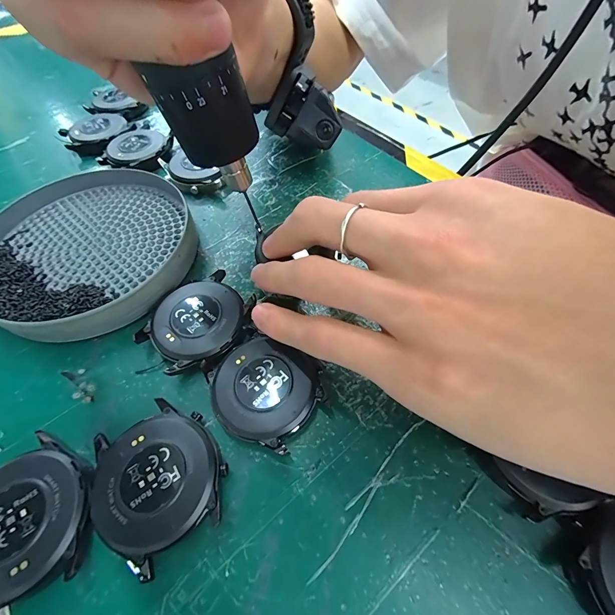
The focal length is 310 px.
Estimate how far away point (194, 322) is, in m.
0.146
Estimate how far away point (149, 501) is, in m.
0.112
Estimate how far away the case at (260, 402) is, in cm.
13.5
